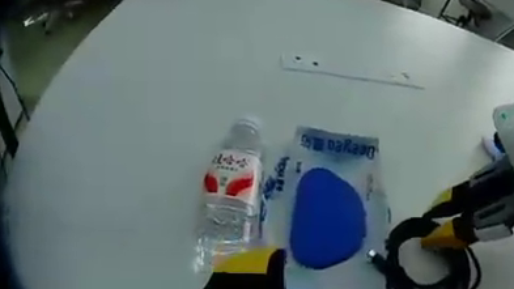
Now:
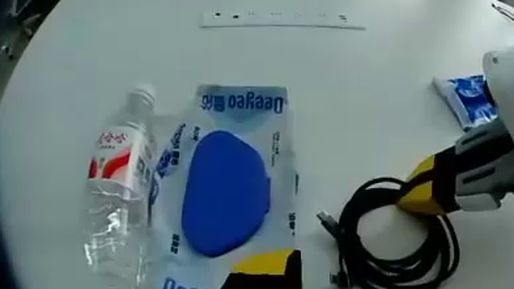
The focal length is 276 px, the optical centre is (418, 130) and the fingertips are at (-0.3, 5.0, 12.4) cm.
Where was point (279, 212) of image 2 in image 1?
[374, 237]
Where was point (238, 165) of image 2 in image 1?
[337, 197]
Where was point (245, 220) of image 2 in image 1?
[344, 242]
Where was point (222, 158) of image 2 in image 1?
[324, 190]
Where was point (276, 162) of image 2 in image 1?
[371, 199]
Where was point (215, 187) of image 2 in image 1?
[320, 213]
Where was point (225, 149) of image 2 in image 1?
[326, 183]
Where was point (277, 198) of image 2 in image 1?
[372, 226]
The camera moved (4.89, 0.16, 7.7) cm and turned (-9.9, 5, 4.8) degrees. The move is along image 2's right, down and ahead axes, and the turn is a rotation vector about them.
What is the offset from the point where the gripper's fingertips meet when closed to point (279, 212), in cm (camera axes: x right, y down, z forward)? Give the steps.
Same point in image 1: (374, 237)
Lens distortion: too large to triangulate
Depth by eye ≈ 18.9 cm
Right of the camera ≈ -10.9 cm
Down from the camera ≈ 6.4 cm
From the fingertips = (right, down, depth) − fingertips = (-10.9, 6.4, 18.9) − (-0.3, 5.0, 12.4) = (-10.6, 1.4, 6.5) cm
Would closing now pinch that exact spot? no
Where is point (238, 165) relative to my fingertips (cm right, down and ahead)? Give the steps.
Same point in image 1: (337, 197)
Lens distortion: too large to triangulate
Depth by eye ≈ 19.4 cm
Right of the camera ≈ -15.1 cm
Down from the camera ≈ 2.9 cm
From the fingertips = (right, down, depth) − fingertips = (-15.1, 2.9, 19.4) − (-0.3, 5.0, 12.4) = (-14.8, -2.1, 7.0) cm
Would closing now pinch that exact spot? no
